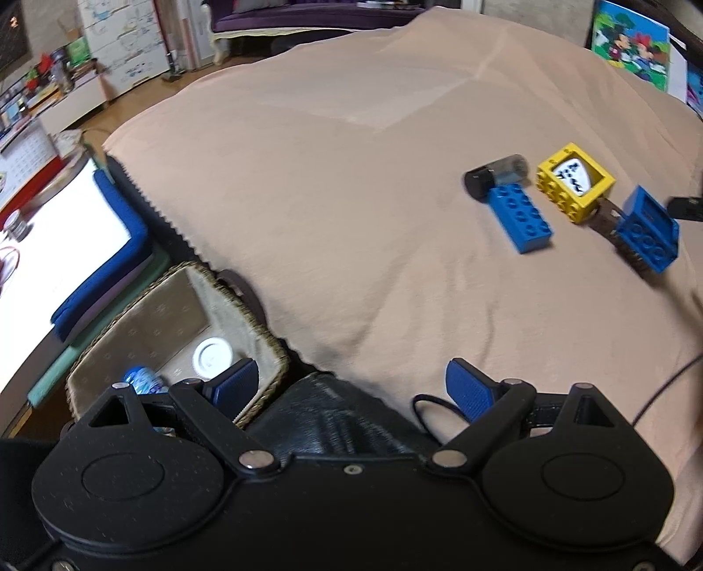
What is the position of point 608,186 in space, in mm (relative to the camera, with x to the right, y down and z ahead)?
(239, -94, 230)

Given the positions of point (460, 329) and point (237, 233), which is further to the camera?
point (237, 233)

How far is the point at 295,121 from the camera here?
39.5 centimetres

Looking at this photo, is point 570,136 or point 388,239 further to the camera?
point 570,136

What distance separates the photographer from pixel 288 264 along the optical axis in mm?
279

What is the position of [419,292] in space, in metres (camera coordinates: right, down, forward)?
(0.050, 0.005, 0.249)

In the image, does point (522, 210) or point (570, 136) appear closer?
point (522, 210)

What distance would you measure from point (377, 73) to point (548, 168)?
39.7 centimetres

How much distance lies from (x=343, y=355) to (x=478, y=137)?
0.294 m

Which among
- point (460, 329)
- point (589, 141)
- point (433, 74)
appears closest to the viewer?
point (460, 329)

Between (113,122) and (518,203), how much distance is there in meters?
2.355

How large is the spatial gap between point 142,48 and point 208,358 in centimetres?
273.7

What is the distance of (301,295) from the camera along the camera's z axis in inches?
10.55

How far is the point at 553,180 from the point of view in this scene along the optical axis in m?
0.253

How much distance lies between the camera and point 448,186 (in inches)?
11.61

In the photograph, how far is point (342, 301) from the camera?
0.259 metres

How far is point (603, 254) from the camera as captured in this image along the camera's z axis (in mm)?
244

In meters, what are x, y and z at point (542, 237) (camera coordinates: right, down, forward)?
(0.155, -0.040, 0.237)

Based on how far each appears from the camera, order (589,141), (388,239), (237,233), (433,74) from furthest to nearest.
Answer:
(433,74) > (589,141) > (237,233) > (388,239)

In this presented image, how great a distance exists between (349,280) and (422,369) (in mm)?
90

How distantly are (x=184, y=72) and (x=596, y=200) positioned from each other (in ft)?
8.807

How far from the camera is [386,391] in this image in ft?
0.772

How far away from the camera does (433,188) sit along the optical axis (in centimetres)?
29.5
